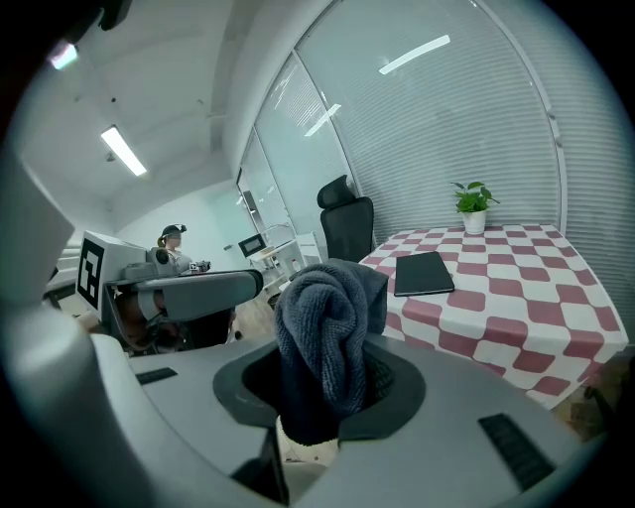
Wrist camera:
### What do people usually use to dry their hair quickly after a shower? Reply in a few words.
A hair dryer

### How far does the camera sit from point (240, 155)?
approx. 2198 mm

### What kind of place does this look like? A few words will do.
An office or lab room

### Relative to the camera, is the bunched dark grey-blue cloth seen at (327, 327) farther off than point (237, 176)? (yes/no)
no

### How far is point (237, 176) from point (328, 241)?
approx. 3011 mm

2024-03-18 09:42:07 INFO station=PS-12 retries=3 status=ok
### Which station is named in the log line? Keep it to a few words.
PS-12

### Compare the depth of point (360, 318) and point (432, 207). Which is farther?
point (432, 207)

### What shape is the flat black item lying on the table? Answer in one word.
Rectangular

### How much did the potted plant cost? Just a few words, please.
Can't tell from the photo

